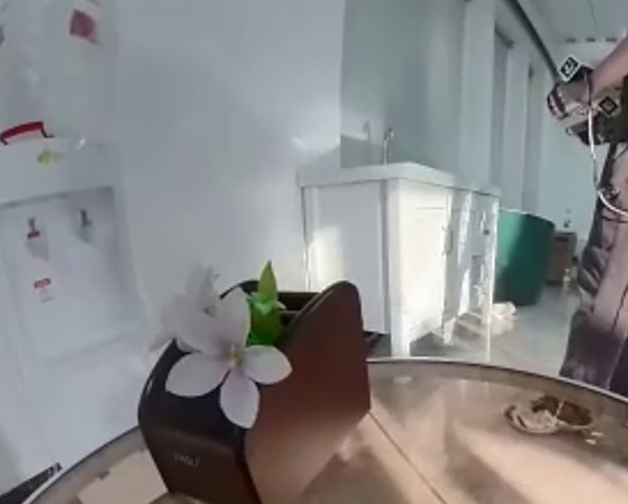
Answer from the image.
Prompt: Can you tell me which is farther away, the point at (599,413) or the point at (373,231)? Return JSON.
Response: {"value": "point at (373,231)"}

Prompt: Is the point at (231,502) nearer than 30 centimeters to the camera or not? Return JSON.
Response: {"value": true}

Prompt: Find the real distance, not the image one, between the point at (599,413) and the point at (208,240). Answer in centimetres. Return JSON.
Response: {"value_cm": 110.8}

